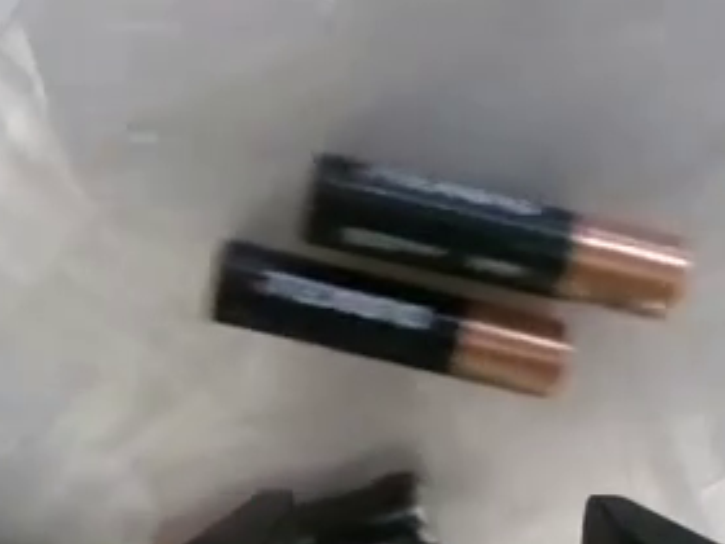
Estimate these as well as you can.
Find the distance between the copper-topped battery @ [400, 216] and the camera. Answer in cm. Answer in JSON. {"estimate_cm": 9.1}
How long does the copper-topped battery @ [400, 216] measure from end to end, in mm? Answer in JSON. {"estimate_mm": 42}
